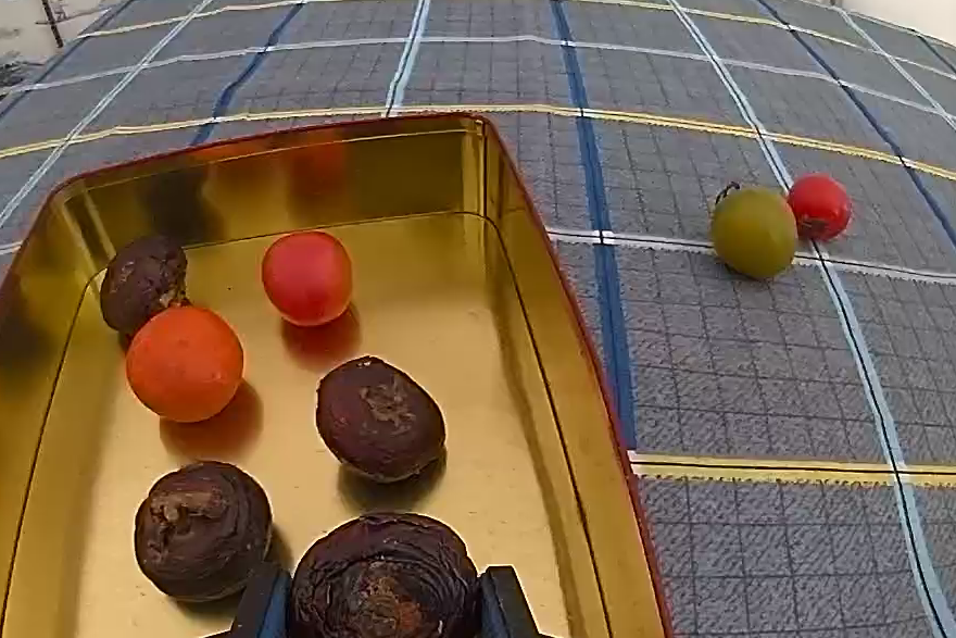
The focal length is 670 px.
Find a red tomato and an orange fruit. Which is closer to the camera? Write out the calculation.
Red tomato: at (307, 269), depth ≈ 22.0 cm
Orange fruit: at (187, 357), depth ≈ 20.0 cm
Compare the depths: 20.0 < 22.0
Answer: orange fruit
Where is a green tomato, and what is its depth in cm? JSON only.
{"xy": [754, 234], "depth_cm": 21.7}
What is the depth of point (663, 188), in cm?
27.7
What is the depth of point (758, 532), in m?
0.174
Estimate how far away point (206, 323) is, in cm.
20.7
